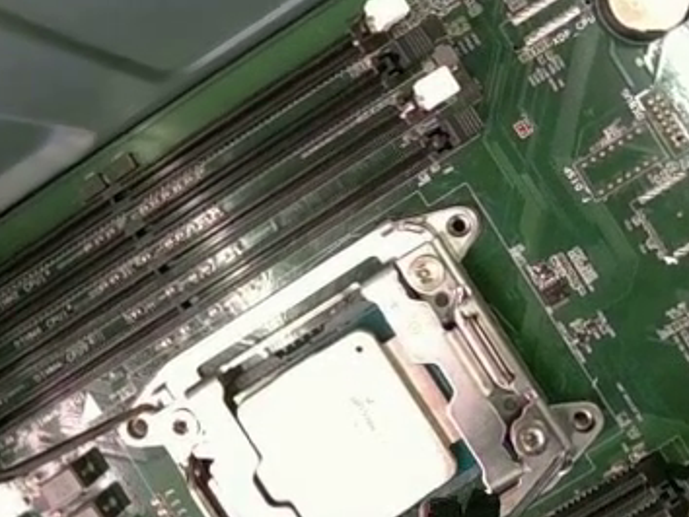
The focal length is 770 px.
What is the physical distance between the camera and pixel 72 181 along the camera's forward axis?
0.193 metres

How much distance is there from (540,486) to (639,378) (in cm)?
3.5

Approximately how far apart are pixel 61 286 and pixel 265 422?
2.40 inches

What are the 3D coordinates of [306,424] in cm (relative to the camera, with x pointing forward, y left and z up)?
(18.4, 0.9, -3.8)

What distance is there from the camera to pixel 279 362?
18.9 cm

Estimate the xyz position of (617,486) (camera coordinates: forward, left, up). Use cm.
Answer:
(18.1, -6.4, -5.4)

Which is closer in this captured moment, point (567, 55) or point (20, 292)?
point (567, 55)

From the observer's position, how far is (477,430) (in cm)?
18.0

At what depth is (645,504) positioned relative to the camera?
18.2 centimetres

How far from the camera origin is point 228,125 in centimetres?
18.6

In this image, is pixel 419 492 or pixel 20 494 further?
pixel 20 494

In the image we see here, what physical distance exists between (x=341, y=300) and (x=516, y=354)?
0.044m

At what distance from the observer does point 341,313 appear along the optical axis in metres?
0.186

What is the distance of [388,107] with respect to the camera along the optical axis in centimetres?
17.9

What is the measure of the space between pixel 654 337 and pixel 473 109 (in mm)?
71

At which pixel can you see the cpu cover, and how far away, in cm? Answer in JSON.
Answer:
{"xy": [473, 358], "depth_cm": 18.0}

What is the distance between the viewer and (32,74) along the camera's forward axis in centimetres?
13.7

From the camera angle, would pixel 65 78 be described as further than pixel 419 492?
No
